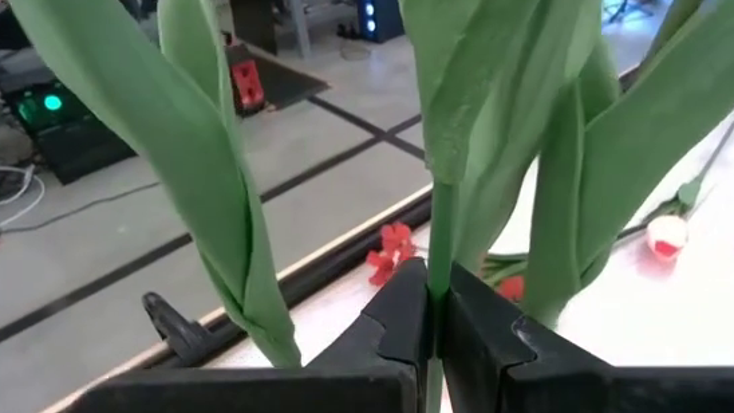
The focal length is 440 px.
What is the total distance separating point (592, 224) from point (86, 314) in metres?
1.741

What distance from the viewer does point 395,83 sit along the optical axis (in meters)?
2.613

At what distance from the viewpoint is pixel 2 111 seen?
213.8 cm

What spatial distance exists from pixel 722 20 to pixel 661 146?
0.027 meters

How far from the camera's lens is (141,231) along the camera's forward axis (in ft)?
5.920

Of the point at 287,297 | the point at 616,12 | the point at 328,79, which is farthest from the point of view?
the point at 616,12

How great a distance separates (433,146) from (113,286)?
1.771 metres

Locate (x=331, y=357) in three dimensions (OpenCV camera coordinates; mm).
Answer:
(-5, 21, 61)

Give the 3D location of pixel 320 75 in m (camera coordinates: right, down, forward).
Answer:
(-0.295, -0.845, 2.824)

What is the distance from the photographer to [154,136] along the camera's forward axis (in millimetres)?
90

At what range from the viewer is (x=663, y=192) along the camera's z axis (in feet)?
1.402

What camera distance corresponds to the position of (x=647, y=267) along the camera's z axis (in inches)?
14.05

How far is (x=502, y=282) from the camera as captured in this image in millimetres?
312

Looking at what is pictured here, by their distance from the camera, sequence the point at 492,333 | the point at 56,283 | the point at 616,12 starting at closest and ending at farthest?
1. the point at 492,333
2. the point at 56,283
3. the point at 616,12

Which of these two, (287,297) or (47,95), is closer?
(287,297)

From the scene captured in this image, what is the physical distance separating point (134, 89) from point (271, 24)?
10.873 feet

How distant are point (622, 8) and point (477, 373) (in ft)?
13.560

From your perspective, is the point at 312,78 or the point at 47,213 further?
the point at 312,78

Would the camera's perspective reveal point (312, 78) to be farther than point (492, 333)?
Yes

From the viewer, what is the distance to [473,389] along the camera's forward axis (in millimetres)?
71

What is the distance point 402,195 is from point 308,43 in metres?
1.797

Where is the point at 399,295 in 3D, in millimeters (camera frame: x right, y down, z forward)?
(6, 17, 83)

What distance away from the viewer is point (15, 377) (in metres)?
1.332
